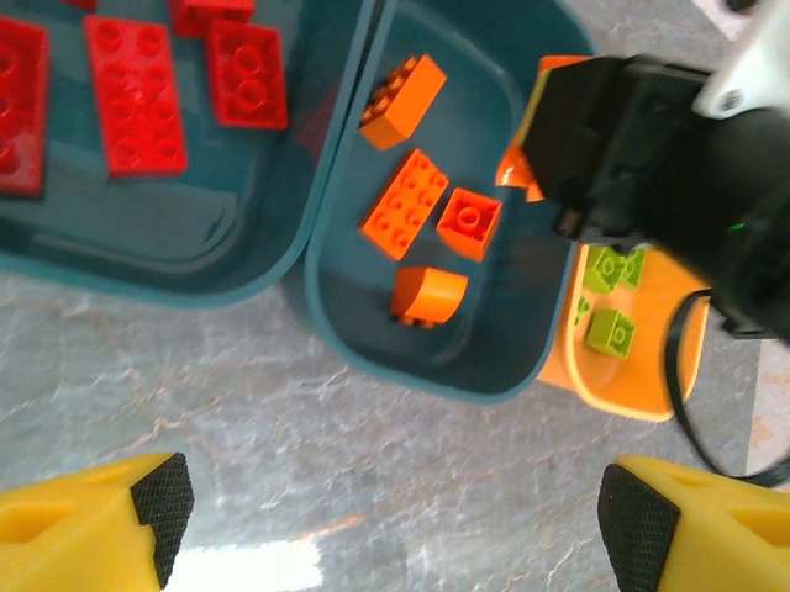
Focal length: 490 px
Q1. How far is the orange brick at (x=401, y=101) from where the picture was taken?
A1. The image puts the orange brick at (x=401, y=101) at a depth of 0.268 m.

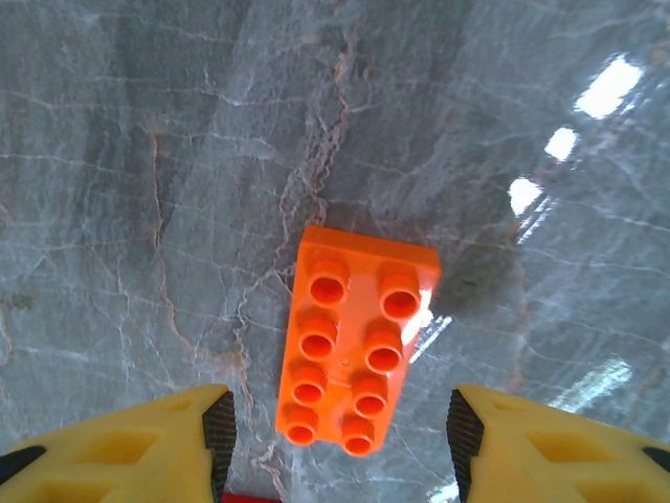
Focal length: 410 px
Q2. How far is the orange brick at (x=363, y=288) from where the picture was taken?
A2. The image puts the orange brick at (x=363, y=288) at a depth of 0.092 m.

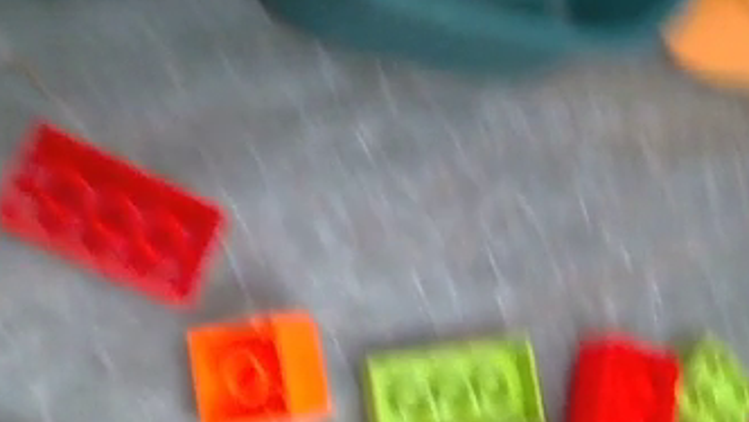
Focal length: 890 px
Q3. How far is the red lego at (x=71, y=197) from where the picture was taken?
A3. The image puts the red lego at (x=71, y=197) at a depth of 0.266 m.

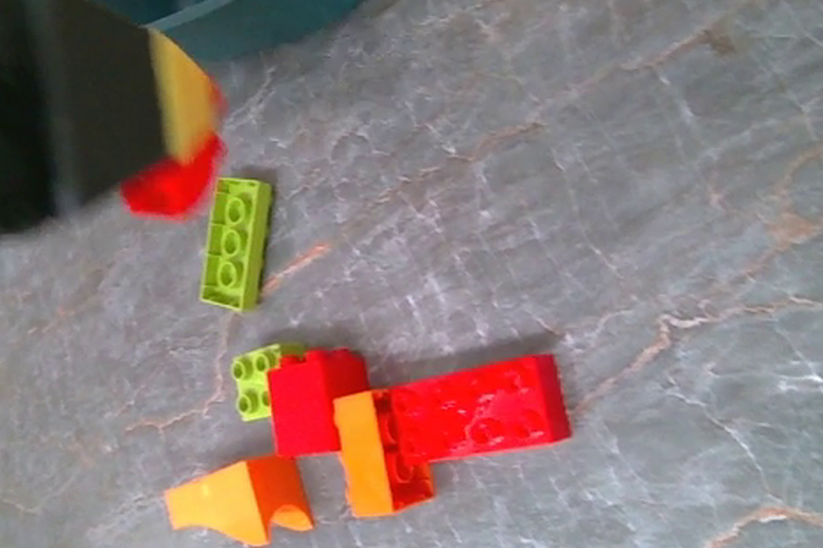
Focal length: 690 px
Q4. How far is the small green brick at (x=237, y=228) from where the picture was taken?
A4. The image puts the small green brick at (x=237, y=228) at a depth of 0.348 m.

